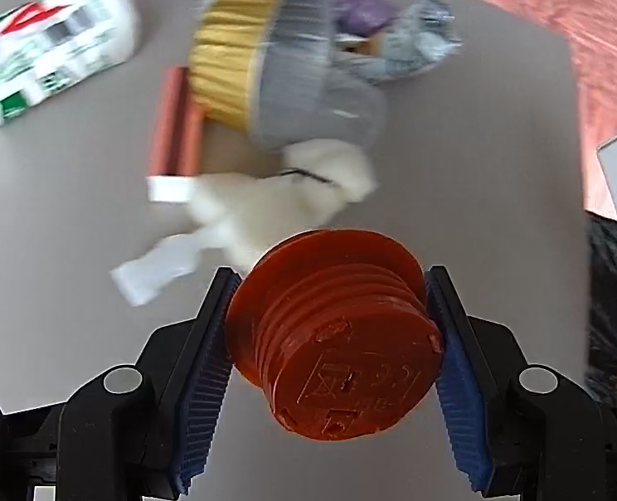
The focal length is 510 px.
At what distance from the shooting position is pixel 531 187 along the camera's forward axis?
0.259 meters

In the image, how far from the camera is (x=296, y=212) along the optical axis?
19.2 centimetres

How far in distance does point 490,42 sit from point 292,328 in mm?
302

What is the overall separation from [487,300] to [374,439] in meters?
0.083

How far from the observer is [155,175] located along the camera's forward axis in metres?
0.198

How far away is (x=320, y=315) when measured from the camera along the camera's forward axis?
0.088 m

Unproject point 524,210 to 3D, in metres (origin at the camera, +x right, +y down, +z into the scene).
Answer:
(0.113, -0.019, 0.251)

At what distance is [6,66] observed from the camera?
194 millimetres

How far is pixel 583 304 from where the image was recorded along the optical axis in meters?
0.231

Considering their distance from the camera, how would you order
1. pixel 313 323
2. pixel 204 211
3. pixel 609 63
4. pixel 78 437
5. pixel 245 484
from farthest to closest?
pixel 609 63, pixel 204 211, pixel 245 484, pixel 313 323, pixel 78 437

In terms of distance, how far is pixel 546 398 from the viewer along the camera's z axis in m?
0.073

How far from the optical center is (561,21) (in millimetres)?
878

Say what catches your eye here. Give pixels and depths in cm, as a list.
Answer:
- white crumpled wad [266,196]: 19.5 cm
- white milk bottle [17,60]: 19.6 cm
- red-brown box [175,129]: 21.1 cm
- orange ribbed cap [332,334]: 8.7 cm
- gold foil cup [236,63]: 18.3 cm

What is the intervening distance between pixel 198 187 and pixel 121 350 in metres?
0.070

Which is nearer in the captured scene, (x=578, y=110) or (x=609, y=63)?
(x=578, y=110)

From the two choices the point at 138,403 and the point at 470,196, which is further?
the point at 470,196

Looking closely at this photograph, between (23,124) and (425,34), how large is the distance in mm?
200

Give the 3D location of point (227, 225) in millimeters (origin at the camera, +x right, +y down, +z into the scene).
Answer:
(-30, -9, 189)
